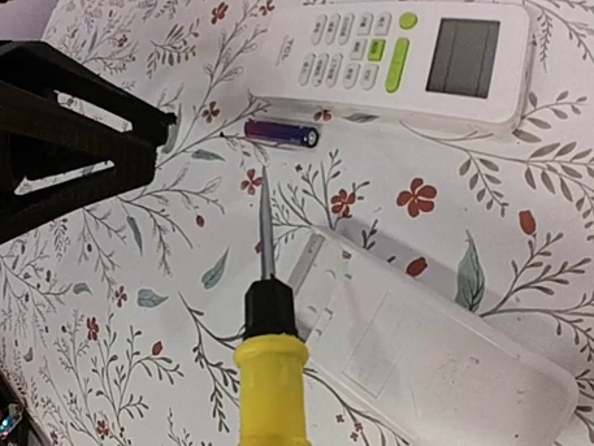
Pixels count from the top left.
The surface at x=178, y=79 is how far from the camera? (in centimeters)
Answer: 29.3 centimeters
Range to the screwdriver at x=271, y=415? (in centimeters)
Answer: 8.9 centimeters
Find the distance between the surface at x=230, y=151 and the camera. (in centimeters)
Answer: 25.1 centimeters
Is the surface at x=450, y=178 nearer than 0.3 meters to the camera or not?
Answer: yes
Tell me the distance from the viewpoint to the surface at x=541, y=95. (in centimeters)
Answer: 15.8 centimeters
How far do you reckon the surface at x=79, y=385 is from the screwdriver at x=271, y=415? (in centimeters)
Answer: 28.7 centimeters
